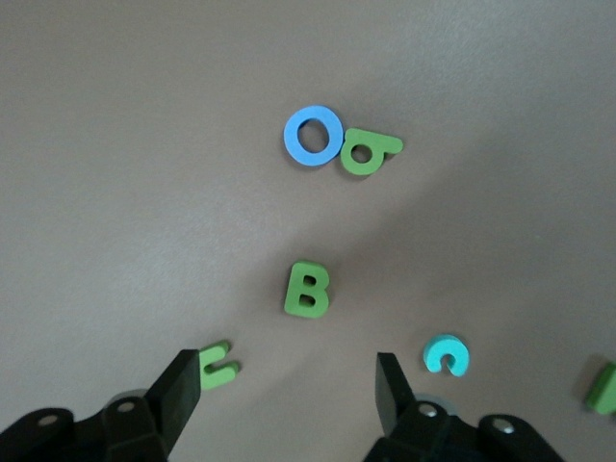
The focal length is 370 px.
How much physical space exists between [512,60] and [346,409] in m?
0.227

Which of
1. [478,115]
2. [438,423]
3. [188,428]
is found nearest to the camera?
[438,423]

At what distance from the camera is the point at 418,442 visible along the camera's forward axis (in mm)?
93

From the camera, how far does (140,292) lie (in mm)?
225

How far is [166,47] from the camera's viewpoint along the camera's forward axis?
0.208m

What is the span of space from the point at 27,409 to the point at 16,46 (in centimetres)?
21.9

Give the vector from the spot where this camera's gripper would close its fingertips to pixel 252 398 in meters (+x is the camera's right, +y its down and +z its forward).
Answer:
(-0.026, 0.040, 0.068)

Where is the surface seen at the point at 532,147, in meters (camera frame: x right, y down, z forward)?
(0.127, -0.050, 0.212)

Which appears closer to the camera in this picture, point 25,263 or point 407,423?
point 407,423

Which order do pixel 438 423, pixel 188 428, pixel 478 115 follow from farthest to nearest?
pixel 188 428, pixel 478 115, pixel 438 423

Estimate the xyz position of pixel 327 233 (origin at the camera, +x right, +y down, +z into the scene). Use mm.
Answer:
(10, -1, 219)

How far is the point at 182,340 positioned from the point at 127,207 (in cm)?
8.7

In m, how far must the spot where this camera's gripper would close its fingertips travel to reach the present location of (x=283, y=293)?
0.066

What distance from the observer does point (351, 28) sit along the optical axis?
0.674 feet

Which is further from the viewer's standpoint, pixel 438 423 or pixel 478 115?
pixel 478 115

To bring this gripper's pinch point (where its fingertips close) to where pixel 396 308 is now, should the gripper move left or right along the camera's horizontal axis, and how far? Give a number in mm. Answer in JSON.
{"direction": "right", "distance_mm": 61}

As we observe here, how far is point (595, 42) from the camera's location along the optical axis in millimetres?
205

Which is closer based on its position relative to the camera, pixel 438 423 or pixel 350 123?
pixel 438 423

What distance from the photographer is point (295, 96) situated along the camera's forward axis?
0.690 feet

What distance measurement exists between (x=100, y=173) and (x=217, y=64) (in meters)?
0.093

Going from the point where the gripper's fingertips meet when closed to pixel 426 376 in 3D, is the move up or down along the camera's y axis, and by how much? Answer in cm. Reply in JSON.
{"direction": "down", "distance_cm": 2.5}

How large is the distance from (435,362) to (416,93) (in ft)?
0.510

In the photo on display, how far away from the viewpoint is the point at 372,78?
0.209 m

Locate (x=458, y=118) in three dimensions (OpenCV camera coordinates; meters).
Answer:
(0.084, -0.066, 0.211)

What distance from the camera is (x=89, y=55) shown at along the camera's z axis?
20.9cm

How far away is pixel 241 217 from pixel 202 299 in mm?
56

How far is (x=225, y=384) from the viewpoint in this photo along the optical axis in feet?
0.760
